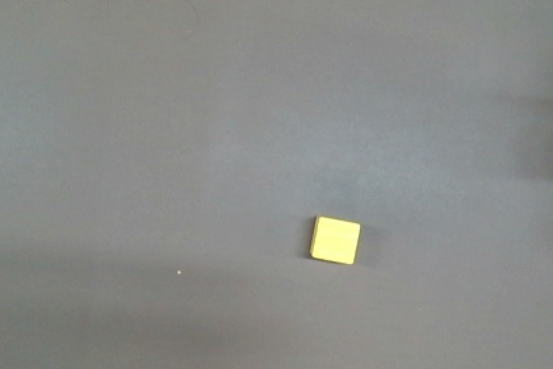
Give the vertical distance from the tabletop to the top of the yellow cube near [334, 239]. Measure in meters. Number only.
0.040
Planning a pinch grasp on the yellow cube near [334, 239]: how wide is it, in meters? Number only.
0.053
